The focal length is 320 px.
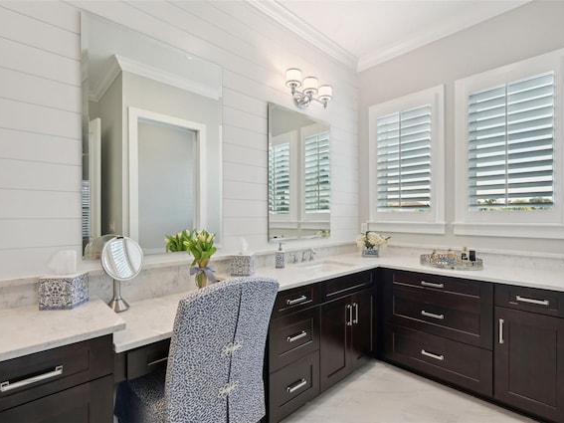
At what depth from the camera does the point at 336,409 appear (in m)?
2.19

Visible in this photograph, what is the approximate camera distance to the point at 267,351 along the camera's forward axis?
189 cm

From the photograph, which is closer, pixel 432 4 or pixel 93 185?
pixel 93 185

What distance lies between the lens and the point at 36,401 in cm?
107

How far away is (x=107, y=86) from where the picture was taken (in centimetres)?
175

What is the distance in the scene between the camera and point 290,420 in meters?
2.08

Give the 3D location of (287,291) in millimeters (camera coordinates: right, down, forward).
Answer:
(37, 508, 2010)

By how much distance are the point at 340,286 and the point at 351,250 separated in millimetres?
1191

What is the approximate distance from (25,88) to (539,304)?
3131 mm

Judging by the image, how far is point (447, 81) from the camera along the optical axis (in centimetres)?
301

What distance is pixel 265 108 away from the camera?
8.62 ft

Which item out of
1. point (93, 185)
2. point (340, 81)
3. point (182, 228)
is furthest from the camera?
point (340, 81)

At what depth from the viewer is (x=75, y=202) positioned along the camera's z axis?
5.36 ft

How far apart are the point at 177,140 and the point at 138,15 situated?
756 mm

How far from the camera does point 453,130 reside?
2.96 metres

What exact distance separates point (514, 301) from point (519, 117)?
57.6 inches

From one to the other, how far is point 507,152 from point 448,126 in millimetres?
577

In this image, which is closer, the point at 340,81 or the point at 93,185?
the point at 93,185

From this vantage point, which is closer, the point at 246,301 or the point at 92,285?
the point at 246,301

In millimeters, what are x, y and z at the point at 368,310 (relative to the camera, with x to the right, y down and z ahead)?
(748, 853, 2730)

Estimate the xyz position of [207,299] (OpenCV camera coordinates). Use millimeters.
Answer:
(-292, 342, 1232)

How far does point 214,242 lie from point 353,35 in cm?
244

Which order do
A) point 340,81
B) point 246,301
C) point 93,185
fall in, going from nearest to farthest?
point 246,301, point 93,185, point 340,81
